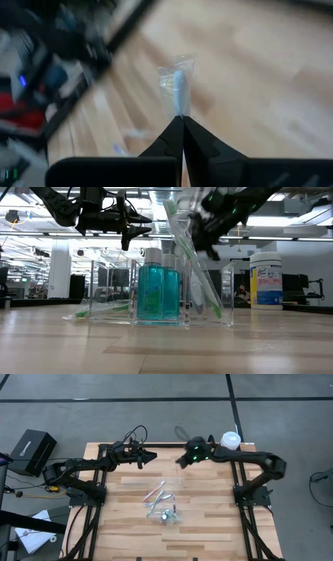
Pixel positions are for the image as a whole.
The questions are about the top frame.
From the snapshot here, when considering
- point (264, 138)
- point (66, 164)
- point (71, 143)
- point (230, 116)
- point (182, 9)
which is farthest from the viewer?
point (71, 143)

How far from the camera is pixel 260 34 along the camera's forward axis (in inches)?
11.21

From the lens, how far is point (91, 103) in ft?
1.741

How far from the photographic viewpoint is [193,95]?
12.63 inches

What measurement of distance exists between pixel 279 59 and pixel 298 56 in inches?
0.91

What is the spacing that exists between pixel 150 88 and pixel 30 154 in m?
0.490

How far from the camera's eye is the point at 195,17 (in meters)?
0.390

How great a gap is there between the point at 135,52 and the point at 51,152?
456 mm

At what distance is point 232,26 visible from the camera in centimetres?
32.3

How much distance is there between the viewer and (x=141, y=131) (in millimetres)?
369

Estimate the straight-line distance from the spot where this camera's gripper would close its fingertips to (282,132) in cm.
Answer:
18.4

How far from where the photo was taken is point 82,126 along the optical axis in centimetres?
51.9

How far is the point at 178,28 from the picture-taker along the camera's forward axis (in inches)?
16.18

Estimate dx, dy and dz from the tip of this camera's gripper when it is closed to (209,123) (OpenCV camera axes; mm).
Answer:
(62, 30, 176)

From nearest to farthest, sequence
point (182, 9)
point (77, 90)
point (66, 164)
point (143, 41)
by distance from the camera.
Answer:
point (66, 164)
point (182, 9)
point (143, 41)
point (77, 90)

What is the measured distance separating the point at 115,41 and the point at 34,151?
46.7 cm

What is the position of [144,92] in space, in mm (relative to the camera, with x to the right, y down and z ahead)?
(-53, -6, 405)

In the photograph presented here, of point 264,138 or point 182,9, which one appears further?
point 182,9

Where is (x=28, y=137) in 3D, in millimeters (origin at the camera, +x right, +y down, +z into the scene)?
(-477, 150, 579)

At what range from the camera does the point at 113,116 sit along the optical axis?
445 mm

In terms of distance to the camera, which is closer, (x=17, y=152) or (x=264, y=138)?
(x=264, y=138)

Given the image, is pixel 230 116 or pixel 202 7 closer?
pixel 230 116

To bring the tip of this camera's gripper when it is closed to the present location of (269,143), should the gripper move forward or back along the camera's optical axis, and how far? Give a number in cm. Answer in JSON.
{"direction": "forward", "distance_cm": 11.7}

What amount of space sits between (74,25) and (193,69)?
14.95 inches

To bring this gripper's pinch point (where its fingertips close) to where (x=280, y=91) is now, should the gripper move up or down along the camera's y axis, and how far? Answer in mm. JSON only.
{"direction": "up", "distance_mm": 23}

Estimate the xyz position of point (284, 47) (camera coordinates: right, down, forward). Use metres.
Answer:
(0.180, -0.073, 0.255)

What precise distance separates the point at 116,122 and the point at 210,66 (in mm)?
266
